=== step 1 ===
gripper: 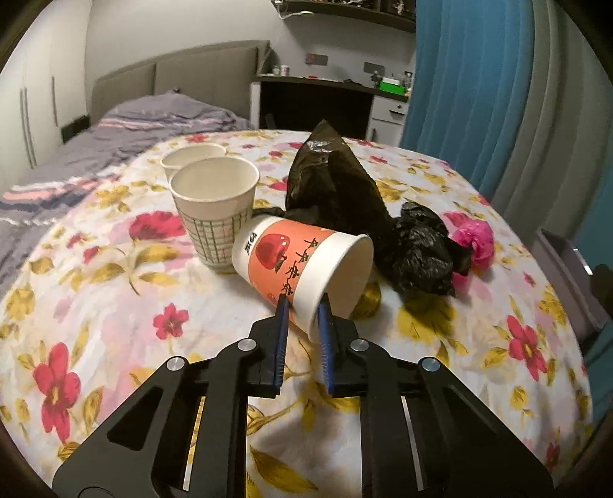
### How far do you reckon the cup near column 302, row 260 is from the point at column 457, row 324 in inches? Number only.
6.1

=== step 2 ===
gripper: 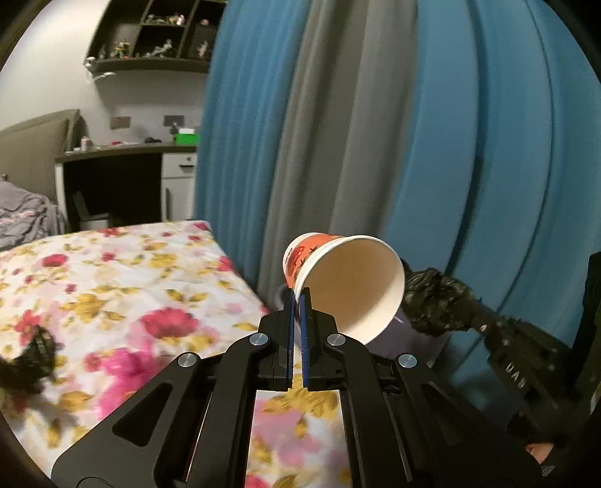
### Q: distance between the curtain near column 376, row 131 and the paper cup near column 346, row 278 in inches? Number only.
12.7

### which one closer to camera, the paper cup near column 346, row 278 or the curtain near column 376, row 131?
paper cup

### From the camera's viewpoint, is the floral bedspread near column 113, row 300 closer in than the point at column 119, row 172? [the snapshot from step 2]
Yes.

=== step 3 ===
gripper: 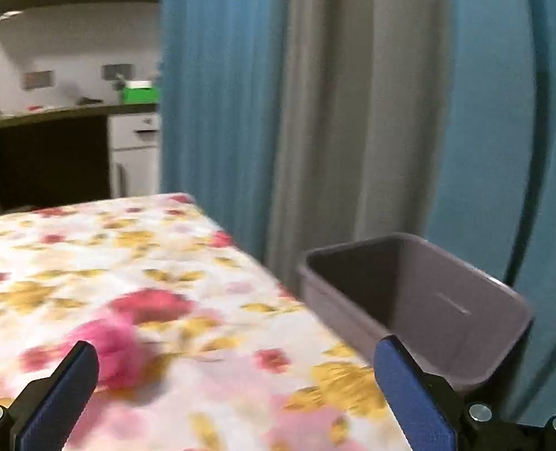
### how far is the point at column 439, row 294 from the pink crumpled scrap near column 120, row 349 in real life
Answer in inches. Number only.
16.4

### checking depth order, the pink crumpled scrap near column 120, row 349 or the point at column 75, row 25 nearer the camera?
pink crumpled scrap near column 120, row 349

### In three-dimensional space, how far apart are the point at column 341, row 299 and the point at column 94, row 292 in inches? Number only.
10.2

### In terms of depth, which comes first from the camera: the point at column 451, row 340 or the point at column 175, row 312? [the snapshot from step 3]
point at column 175, row 312

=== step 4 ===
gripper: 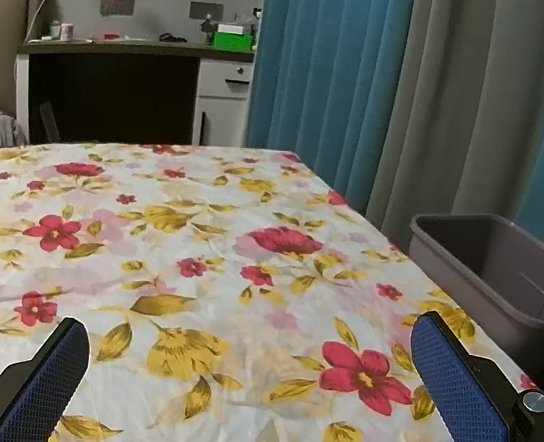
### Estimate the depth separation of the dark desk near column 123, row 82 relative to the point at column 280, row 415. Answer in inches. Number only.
49.9

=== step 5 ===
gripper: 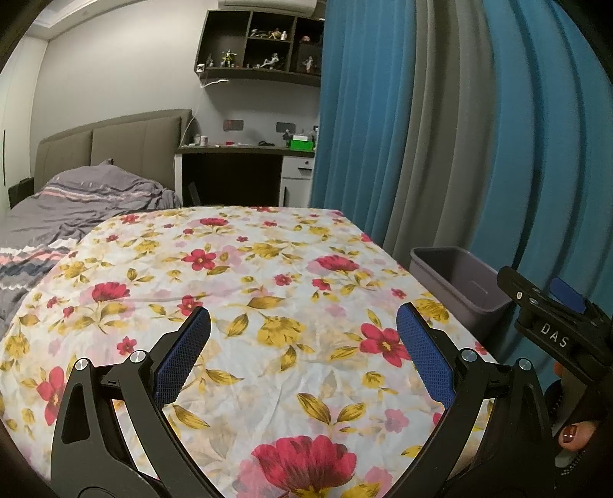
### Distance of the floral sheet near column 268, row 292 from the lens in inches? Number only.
14.1

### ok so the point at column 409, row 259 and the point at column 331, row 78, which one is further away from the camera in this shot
point at column 331, row 78

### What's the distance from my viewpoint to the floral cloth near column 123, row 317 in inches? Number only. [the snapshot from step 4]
12.2

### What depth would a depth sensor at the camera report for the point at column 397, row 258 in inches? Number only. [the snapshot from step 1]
6.7

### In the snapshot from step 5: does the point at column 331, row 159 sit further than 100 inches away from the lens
No.

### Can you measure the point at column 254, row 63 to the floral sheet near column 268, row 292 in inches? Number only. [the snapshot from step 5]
73.3

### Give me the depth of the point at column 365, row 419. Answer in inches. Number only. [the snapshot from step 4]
10.0

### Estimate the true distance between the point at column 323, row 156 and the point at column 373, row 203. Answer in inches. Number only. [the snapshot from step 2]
5.5

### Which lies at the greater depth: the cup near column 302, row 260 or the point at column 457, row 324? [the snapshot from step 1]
point at column 457, row 324

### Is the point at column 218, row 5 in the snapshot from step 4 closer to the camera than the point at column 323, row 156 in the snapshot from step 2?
No.

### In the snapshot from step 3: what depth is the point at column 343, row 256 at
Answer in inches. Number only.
16.3

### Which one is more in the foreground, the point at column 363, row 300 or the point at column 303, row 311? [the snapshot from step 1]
point at column 303, row 311

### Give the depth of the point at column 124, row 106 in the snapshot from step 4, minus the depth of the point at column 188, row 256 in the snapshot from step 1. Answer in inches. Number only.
54.1

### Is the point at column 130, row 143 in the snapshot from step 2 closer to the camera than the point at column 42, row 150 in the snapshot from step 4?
No.

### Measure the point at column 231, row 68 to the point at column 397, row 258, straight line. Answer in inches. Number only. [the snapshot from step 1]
68.8

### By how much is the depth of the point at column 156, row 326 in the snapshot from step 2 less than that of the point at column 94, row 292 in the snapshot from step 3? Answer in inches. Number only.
3.1

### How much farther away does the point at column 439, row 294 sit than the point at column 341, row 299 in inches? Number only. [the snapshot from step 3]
5.7

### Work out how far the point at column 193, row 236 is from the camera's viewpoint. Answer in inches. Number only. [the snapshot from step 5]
20.0

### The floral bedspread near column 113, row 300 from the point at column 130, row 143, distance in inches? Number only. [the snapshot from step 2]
65.8

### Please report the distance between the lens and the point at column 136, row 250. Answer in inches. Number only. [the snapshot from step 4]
15.9

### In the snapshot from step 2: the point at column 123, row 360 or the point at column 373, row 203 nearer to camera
point at column 123, row 360

